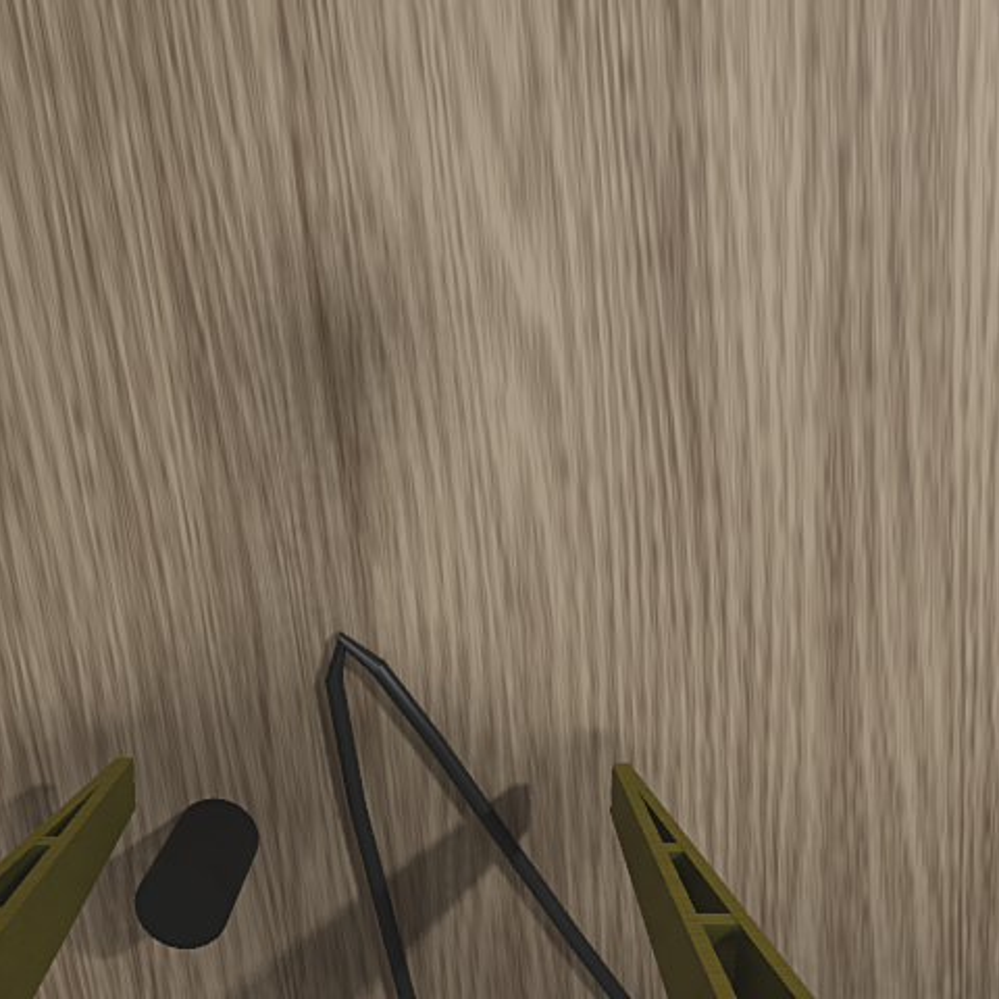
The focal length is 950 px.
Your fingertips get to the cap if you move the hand 0.032 m to the left, 0.017 m down and 0.001 m back.
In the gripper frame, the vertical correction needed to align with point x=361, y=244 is 0.096 m up.
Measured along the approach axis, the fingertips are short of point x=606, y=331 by 0.017 m.
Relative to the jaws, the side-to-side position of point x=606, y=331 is 0.042 m to the right.
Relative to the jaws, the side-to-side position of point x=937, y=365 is 0.102 m to the right.
